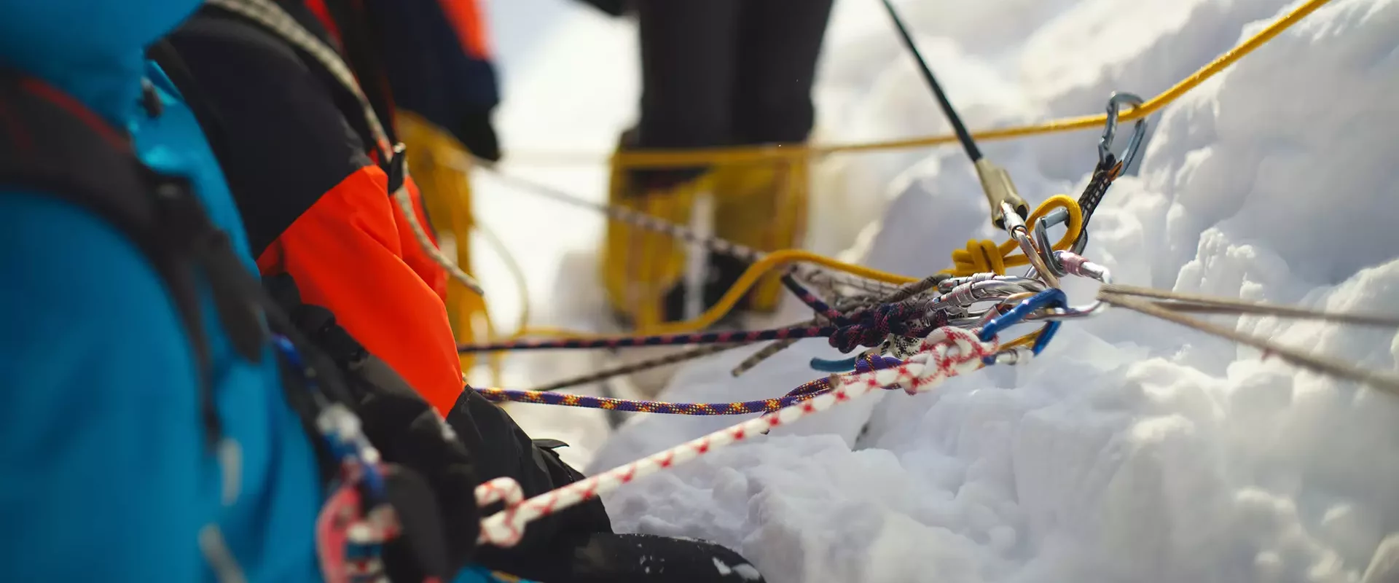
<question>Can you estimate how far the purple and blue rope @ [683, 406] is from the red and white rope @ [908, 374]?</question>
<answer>26.5cm</answer>
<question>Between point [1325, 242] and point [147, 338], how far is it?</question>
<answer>109.9cm</answer>
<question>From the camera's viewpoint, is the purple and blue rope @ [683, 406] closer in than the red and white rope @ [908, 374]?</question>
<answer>nope</answer>
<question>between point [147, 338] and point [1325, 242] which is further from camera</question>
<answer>point [1325, 242]</answer>
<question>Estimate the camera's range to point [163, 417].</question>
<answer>56.0cm</answer>
